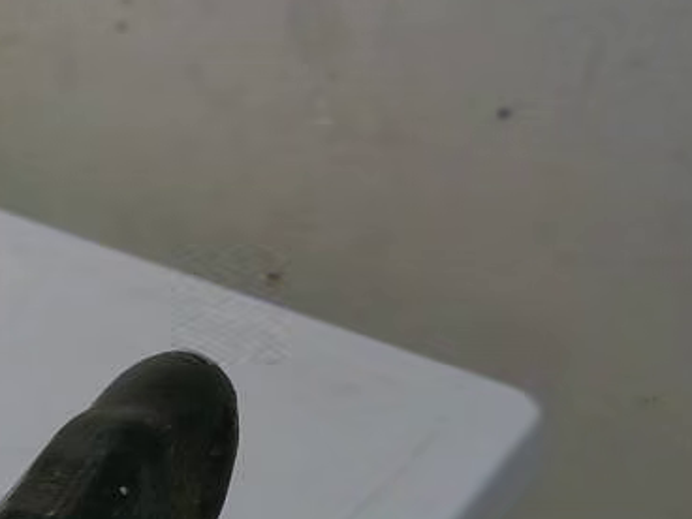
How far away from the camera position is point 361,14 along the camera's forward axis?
579 millimetres

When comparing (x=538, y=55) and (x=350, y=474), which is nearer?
(x=350, y=474)

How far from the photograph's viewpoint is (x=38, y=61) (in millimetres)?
841

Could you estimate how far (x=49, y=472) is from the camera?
0.230 feet

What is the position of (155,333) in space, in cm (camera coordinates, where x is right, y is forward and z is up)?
(-9.9, 41.4, -4.0)

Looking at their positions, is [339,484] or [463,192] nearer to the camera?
[339,484]

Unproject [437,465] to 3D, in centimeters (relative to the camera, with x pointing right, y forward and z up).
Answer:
(3.8, 30.6, -8.4)

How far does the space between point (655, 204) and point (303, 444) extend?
30.2 cm

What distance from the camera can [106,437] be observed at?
7.5 cm

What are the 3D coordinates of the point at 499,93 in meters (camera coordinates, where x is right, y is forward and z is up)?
(0.107, 0.534, 0.114)

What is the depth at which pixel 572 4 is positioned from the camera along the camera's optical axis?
1.614 feet

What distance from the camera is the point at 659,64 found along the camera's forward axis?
47.1 cm

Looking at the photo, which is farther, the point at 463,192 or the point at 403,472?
the point at 463,192

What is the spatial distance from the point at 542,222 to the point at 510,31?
0.427 ft

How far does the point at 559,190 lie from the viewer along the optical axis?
0.53 metres

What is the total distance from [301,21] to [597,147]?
25.0 cm

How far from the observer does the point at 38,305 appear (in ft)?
1.45

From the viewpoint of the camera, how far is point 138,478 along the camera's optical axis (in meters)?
0.07

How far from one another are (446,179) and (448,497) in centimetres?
32.5

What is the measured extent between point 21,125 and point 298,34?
1.294ft

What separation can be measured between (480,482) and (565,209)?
277mm
